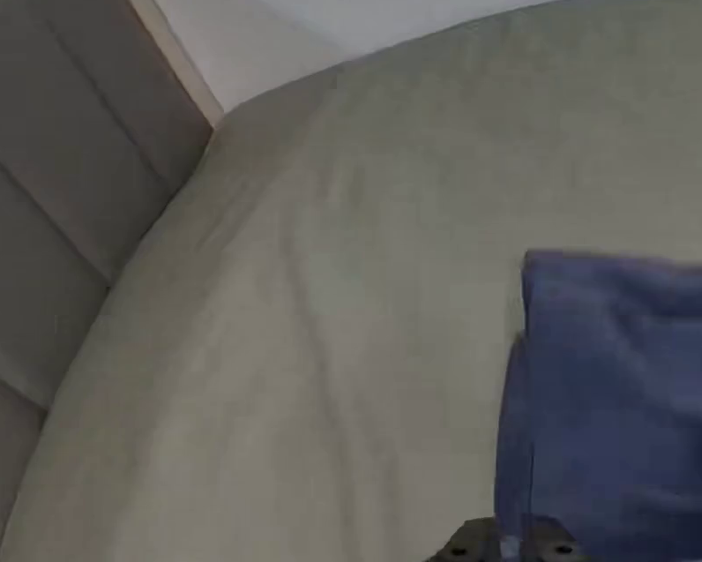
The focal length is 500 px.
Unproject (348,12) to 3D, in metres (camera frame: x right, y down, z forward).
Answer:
(-0.023, -0.356, 0.623)

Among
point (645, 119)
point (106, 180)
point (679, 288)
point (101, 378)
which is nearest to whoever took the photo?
point (679, 288)

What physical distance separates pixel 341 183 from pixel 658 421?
0.314 metres

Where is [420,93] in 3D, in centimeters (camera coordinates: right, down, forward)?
(6.0, -18.5, 47.2)

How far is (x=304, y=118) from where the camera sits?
569 mm

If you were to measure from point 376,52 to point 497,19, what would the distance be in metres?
0.167

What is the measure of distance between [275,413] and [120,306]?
0.974 feet

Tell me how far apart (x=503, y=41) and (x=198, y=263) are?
1.229 feet

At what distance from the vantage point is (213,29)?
685 millimetres

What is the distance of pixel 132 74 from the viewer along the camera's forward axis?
0.613m

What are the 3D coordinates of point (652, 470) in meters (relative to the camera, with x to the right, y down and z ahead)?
(0.107, 0.071, 0.151)

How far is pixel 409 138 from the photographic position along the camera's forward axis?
41.5cm

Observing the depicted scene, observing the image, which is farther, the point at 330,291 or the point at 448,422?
the point at 330,291

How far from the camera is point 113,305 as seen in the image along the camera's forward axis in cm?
50.9

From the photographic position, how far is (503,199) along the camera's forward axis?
1.001 ft

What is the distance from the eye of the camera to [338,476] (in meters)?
0.231

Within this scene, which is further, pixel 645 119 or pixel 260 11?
pixel 260 11

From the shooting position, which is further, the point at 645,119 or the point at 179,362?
the point at 179,362

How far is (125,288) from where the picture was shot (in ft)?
1.703

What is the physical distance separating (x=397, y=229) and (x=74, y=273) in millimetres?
386

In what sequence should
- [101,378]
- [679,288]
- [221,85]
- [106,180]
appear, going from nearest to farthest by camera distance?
[679,288] → [101,378] → [106,180] → [221,85]

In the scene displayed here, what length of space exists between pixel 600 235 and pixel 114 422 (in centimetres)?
37.1

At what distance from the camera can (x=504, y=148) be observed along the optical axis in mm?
341
